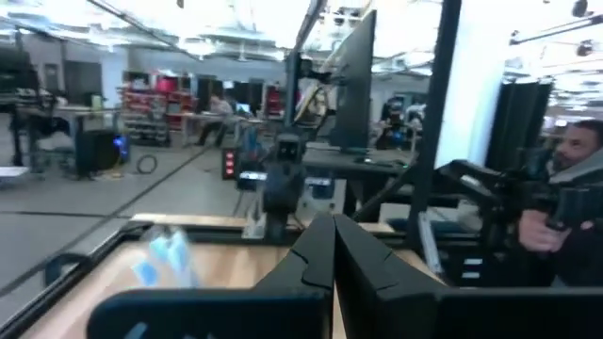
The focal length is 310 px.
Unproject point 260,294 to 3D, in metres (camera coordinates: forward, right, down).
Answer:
(0.035, -0.005, 0.014)

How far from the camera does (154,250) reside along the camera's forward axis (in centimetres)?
35.3

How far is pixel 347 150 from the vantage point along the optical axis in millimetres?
1326

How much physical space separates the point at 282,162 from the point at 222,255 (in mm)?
279

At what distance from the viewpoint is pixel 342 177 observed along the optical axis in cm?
111.0

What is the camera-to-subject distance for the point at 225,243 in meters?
0.750

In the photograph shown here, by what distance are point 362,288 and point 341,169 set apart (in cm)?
103.5

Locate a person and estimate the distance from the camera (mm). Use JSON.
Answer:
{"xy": [575, 197], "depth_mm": 653}

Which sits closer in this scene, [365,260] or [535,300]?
[535,300]

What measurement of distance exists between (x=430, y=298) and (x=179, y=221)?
862 mm

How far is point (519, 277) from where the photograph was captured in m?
0.839

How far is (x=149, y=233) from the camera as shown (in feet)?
2.436

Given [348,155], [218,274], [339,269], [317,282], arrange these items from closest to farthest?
[317,282] < [339,269] < [218,274] < [348,155]

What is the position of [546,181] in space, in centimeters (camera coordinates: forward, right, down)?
(69.7, 56.1, 2.0)

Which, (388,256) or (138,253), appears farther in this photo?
(138,253)

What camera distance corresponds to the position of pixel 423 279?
6.2 cm

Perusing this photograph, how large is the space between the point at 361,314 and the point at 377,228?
32.88 inches

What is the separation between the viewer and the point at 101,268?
0.599 metres
